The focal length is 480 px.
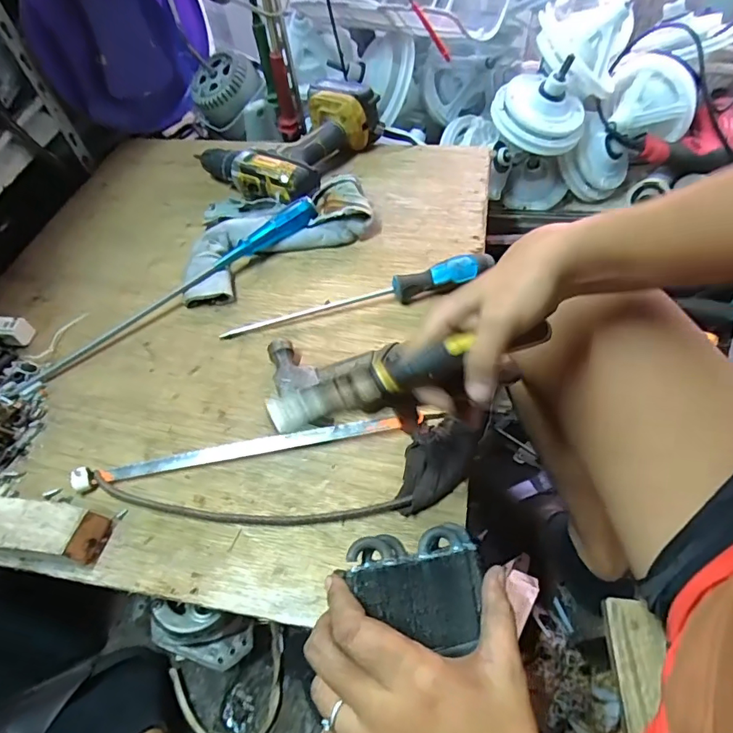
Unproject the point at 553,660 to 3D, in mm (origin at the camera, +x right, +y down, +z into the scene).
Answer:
(223, 352, 578)

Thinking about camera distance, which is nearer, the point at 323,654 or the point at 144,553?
the point at 323,654

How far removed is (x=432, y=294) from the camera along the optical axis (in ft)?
1.740

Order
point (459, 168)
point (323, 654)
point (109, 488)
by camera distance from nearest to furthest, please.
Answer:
point (323, 654), point (109, 488), point (459, 168)

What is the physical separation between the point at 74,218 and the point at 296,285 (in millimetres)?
355

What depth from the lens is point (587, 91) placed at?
0.773 m

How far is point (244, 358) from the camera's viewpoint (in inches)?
20.16

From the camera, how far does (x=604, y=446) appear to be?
409mm

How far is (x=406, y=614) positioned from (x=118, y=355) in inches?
16.39

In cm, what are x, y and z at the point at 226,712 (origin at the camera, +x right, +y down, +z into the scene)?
(-17.8, 44.0, 61.4)

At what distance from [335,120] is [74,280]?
1.312 feet

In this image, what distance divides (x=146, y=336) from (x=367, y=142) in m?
0.414

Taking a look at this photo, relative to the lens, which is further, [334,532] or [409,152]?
[409,152]

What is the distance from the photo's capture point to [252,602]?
372 mm

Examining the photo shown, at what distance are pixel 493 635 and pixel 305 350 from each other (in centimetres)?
32.7

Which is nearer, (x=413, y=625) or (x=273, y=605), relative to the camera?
(x=413, y=625)

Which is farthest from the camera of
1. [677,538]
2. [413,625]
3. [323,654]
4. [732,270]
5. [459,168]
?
[459,168]

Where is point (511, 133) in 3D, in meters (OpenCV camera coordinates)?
(0.227, -0.364, 0.755)

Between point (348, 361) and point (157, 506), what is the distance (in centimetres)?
21.5

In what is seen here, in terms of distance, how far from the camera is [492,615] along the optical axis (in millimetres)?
266

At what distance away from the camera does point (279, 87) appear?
676 mm

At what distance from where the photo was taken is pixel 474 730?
0.724 feet

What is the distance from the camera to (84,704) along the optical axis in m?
0.571
